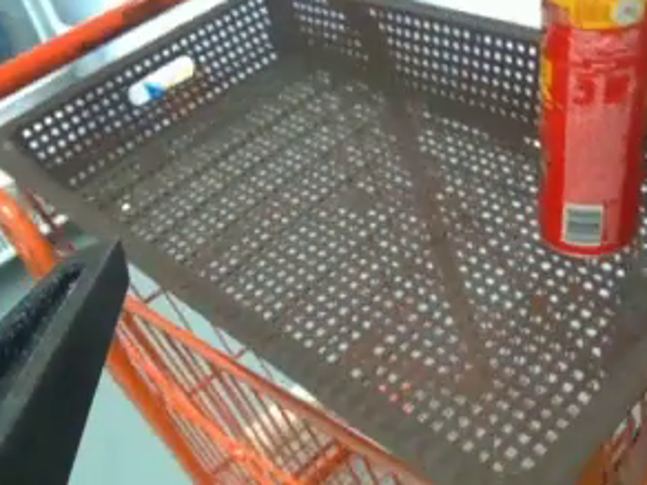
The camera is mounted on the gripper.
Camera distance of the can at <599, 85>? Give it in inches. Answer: Approx. 15.4 in.
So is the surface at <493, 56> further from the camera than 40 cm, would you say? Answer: Yes.
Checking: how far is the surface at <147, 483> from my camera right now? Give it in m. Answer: Approx. 1.262 m.
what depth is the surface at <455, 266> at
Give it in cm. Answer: Approx. 51.1 cm.
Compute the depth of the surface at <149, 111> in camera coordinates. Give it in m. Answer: Approx. 0.690 m.
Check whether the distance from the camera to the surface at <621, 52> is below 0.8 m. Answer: Yes.
